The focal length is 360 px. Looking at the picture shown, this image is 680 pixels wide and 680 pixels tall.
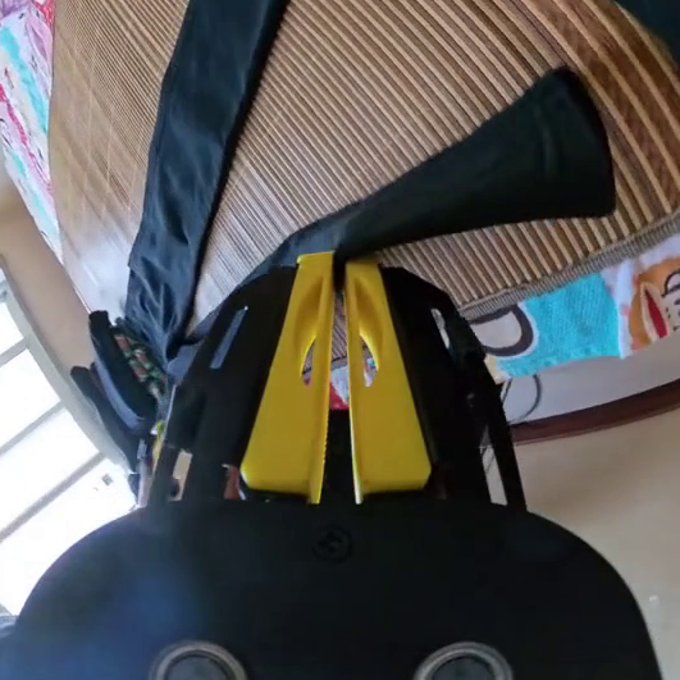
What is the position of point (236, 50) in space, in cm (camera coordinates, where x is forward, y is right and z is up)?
(24.1, -9.4, 25.3)

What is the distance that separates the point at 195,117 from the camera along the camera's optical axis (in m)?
0.322

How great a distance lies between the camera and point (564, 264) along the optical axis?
22.1 centimetres

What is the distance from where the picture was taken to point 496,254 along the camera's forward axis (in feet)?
0.809

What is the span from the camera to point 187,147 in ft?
1.186

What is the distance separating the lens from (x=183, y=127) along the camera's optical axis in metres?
0.343

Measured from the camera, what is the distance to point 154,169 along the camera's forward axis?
1.406ft

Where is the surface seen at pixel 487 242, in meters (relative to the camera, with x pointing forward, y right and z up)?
(0.244, 0.109, 0.068)

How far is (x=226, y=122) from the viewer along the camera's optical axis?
0.305 meters

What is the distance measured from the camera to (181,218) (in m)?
0.466

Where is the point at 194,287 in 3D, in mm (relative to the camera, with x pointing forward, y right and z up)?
(580, -250, 83)

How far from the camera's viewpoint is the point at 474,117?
184 millimetres
